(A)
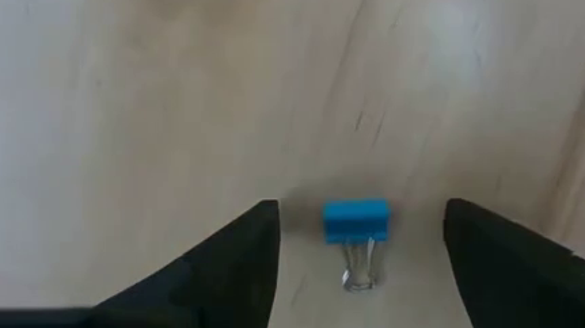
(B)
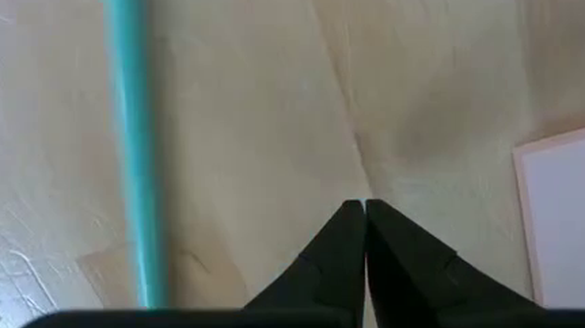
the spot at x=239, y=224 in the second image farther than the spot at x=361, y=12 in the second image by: 23 mm
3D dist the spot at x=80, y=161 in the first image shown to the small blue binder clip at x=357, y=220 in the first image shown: 68 mm
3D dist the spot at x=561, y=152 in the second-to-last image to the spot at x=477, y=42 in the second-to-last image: 32 mm
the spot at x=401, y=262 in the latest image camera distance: 71 mm
